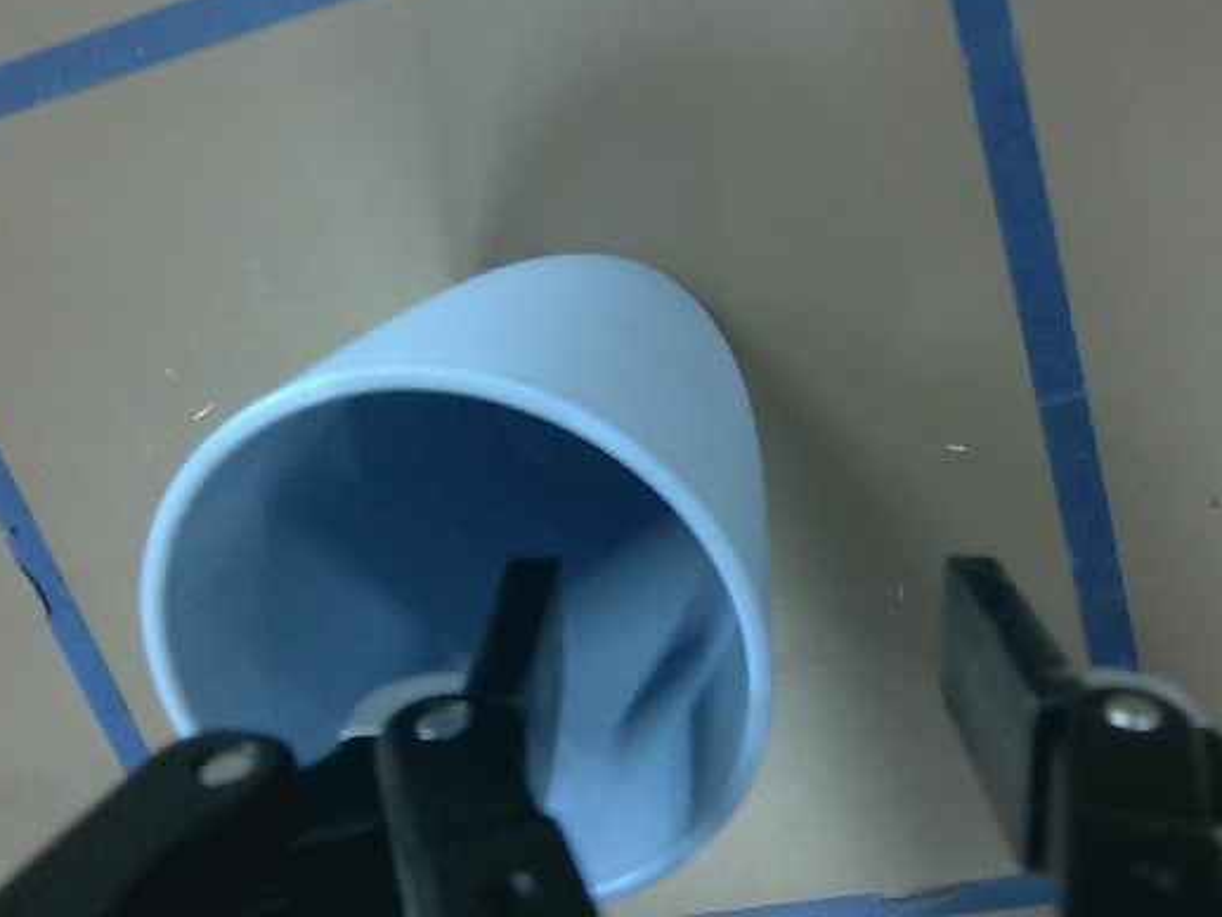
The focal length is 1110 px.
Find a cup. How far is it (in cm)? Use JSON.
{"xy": [554, 410], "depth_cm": 12.3}
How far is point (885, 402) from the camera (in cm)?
22.7
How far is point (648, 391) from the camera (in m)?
0.142
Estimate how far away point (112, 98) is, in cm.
22.7
